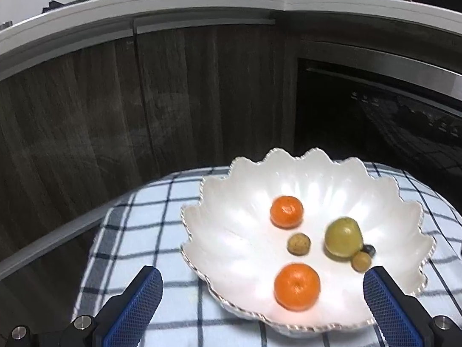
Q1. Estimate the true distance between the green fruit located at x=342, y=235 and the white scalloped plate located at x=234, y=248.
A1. 13.1 cm

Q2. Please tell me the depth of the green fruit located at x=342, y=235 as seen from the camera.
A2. 28.3 cm

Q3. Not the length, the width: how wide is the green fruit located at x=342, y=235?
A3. 4.5 cm

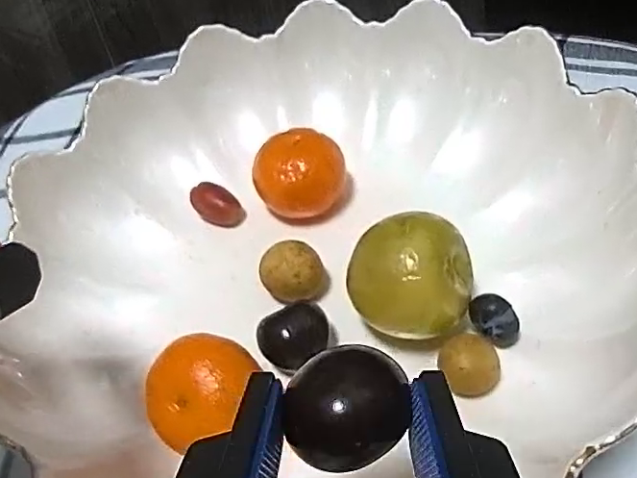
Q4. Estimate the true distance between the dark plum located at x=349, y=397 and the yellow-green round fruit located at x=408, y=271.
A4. 9.9 cm

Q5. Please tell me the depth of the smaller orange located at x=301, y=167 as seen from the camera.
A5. 26.7 cm

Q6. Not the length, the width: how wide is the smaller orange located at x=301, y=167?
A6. 4.4 cm

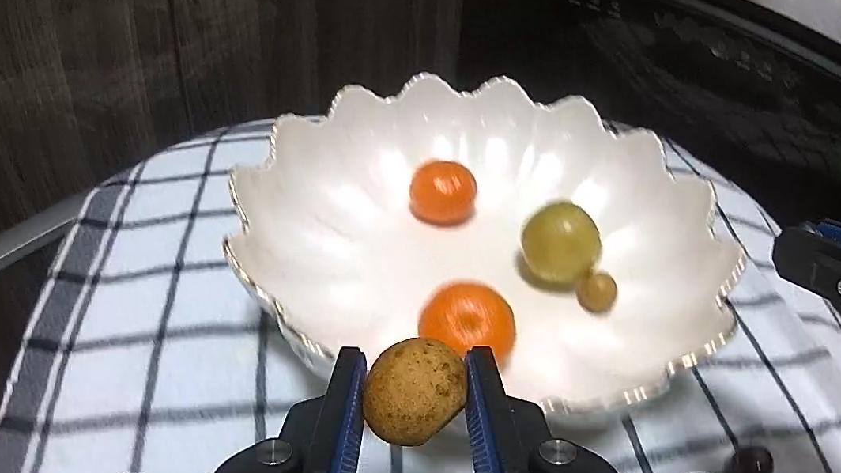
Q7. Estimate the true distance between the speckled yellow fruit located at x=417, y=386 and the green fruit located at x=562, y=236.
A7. 18.0 cm

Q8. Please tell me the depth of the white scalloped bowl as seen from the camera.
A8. 29.2 cm

